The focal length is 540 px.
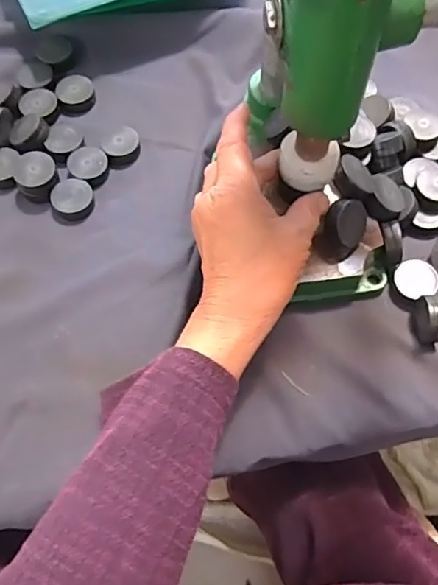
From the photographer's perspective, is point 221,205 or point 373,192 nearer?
point 221,205

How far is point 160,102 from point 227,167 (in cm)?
19.5

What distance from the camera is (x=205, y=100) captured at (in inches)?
19.14

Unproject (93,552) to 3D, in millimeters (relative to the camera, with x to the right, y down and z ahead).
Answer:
(-62, 129, 269)

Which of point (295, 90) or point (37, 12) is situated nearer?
point (295, 90)

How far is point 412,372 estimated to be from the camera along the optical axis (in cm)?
38.2

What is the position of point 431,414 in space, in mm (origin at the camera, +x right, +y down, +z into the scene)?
(147, 84, 374)

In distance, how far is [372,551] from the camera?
0.408 m

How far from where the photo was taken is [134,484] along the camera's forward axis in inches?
11.19

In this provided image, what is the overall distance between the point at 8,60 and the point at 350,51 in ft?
1.187

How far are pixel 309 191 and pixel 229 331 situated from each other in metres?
0.116

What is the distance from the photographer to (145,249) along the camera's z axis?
431 mm

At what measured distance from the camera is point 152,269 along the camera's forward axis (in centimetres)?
42.4

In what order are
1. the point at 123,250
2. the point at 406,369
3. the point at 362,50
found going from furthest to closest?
the point at 123,250 → the point at 406,369 → the point at 362,50

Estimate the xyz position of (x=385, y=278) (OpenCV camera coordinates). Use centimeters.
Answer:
(12.5, -1.1, 40.6)

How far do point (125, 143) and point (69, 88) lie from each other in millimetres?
77

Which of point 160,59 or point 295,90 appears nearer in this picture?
point 295,90

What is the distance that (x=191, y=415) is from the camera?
297mm

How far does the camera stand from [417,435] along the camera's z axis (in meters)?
0.375

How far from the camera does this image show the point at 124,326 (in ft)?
1.337

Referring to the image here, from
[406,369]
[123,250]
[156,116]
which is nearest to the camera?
[406,369]

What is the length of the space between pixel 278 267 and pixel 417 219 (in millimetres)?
165

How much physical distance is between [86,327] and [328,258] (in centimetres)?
18.7
